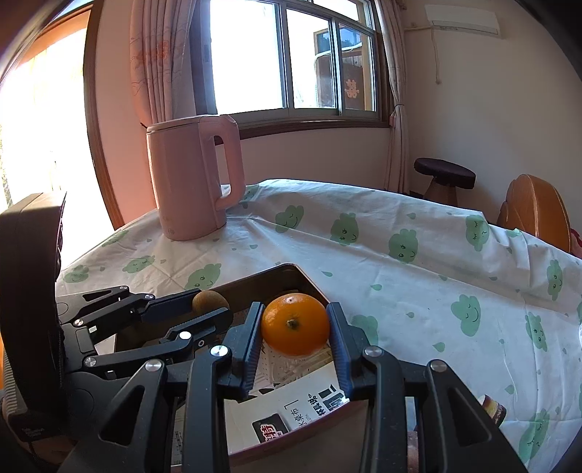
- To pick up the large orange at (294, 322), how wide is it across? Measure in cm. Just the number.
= 3.1
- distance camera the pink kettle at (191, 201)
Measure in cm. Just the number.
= 35.1
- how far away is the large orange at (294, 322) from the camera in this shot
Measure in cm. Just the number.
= 9.3
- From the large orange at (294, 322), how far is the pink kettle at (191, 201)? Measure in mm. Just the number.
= 334
